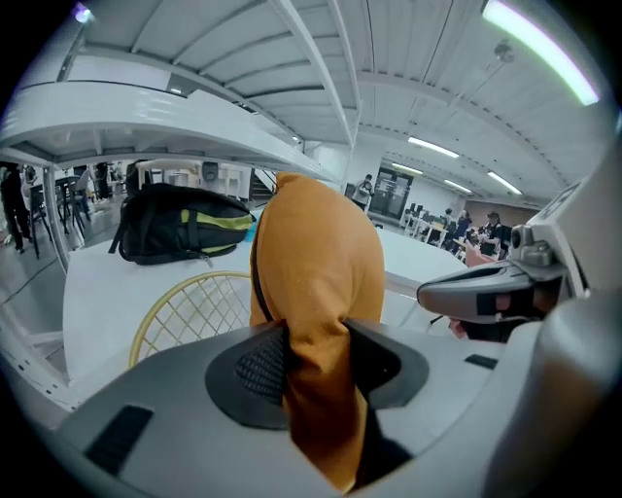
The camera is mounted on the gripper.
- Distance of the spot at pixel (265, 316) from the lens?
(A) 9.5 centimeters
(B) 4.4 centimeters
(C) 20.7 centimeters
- A
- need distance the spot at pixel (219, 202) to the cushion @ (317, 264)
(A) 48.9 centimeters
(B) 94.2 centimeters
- A
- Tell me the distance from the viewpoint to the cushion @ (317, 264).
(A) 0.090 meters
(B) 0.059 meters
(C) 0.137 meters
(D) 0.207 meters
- A
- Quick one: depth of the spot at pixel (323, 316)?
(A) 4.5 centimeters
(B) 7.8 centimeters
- B
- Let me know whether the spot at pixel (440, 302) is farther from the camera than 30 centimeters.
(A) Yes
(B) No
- B
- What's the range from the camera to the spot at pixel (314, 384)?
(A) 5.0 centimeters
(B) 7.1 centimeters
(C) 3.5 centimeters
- B
